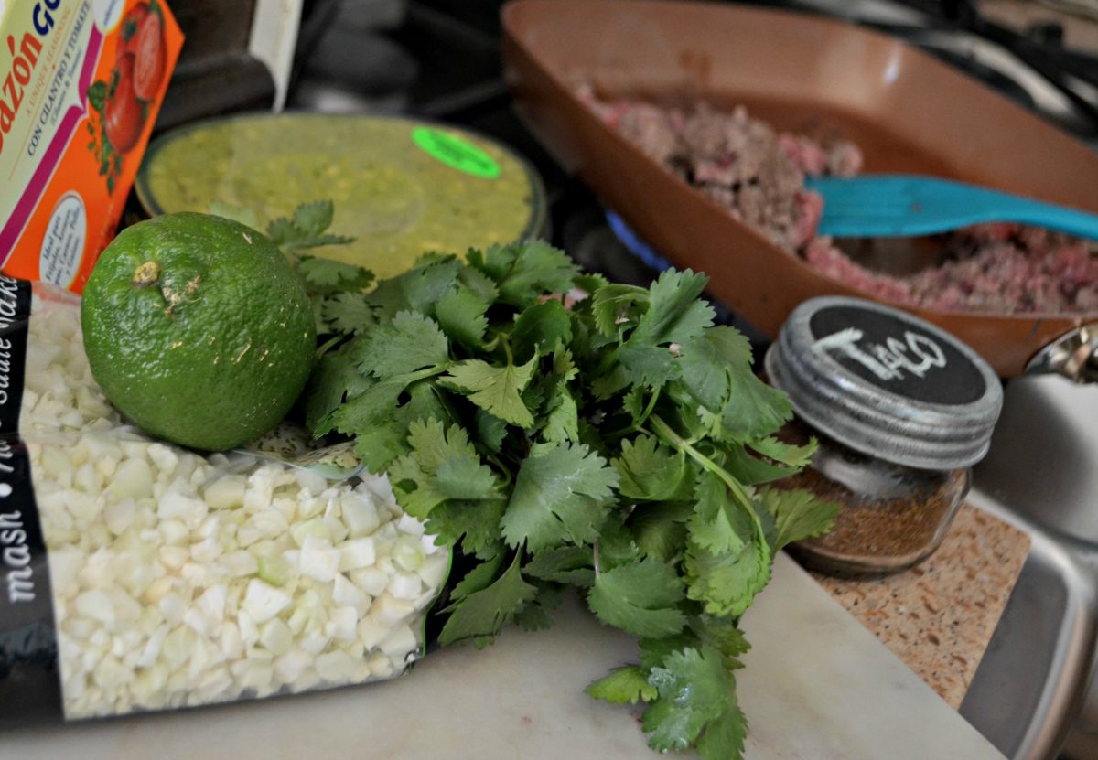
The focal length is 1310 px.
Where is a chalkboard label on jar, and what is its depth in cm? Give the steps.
Pixel: (896, 355)
Opposite edges: (811, 320), (984, 392)
Size in pixels = sqrt((984 - 811)**2 + (392 - 320)**2) = 187 px
Actual size ~ 5.6 cm
Distance from the camera = focal length * actual size / size in pixels = 1310 * 5.6 / 187 = 39.2 cm
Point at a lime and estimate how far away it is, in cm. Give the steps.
Pixel: (199, 328)
Opposite edges: (117, 236), (275, 422)
Size in pixels = sqrt((275 - 117)**2 + (422 - 236)**2) = 244 px
Actual size ~ 5.9 cm
Distance from the camera = focal length * actual size / size in pixels = 1310 * 5.9 / 244 = 31.7 cm
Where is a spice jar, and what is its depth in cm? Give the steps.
Pixel: (882, 428)
Opposite edges: (864, 301), (901, 569)
Size in pixels = sqrt((901 - 864)**2 + (569 - 301)**2) = 271 px
Actual size ~ 7.9 cm
Distance from the camera = focal length * actual size / size in pixels = 1310 * 7.9 / 271 = 38.2 cm
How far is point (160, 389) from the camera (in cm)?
31.3
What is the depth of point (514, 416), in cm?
31.8
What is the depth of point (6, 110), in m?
0.333
